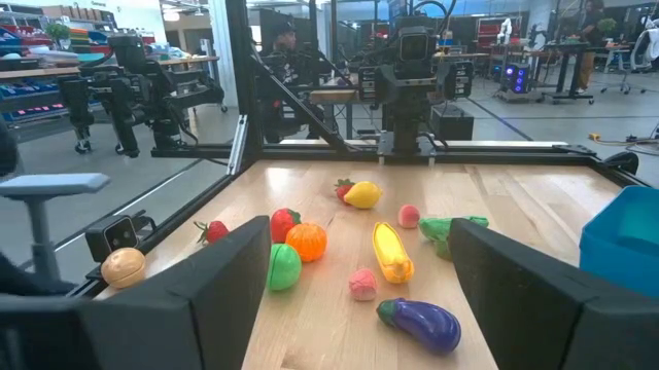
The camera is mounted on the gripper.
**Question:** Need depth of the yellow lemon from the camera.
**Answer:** 53.0 cm

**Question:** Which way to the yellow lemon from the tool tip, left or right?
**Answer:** right

